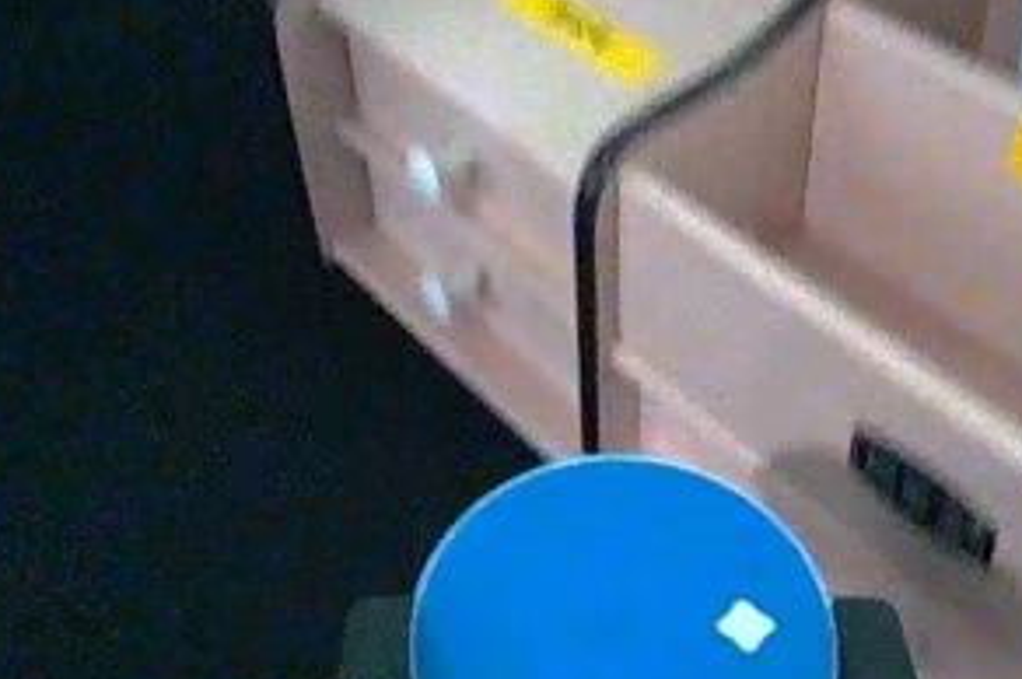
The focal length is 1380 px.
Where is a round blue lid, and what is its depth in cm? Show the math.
Position in the image: (624, 645)
Edge pixels: (414, 652), (834, 652)
Apparent span = 834 - 414 = 420 px
Physical span ≈ 4.5 cm
Depth = focal length · physical span / apparent span = 1380 · 4.5 / 420 = 14.8 cm
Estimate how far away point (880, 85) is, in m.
0.278
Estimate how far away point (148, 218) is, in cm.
40.1
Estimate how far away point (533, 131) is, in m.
0.289
